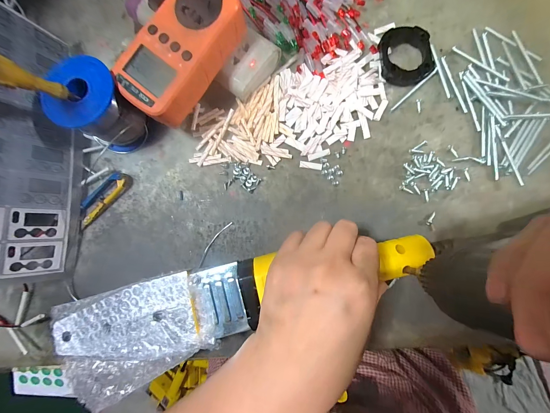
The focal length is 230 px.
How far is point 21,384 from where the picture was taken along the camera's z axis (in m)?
0.247

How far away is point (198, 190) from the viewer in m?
0.252

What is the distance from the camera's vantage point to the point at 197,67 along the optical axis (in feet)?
0.670

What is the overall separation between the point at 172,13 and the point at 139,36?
0.036m

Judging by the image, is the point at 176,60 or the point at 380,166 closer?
the point at 176,60

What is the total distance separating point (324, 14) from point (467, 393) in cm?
52.9

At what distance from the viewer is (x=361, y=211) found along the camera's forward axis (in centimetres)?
23.4

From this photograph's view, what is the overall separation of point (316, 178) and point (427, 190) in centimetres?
10.7

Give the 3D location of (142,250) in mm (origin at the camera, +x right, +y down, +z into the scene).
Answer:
(-143, 47, 253)

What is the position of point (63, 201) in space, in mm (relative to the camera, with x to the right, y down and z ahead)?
(-221, -5, 245)

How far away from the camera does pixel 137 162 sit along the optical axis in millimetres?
263

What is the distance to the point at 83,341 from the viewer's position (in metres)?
0.204

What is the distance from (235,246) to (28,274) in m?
0.200

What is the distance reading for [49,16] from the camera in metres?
0.289

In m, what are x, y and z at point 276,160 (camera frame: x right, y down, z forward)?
(0.002, -0.049, 0.246)

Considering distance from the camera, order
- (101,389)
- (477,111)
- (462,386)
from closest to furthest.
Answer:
1. (101,389)
2. (477,111)
3. (462,386)

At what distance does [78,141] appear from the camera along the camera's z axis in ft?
0.849

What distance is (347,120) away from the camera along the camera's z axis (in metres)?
0.243

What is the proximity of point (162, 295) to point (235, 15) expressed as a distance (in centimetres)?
25.2

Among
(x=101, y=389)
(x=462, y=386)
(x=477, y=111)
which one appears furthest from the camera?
(x=462, y=386)

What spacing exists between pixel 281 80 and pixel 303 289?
0.214m

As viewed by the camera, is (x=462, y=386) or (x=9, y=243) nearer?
(x=9, y=243)

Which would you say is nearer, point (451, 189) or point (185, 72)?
point (185, 72)
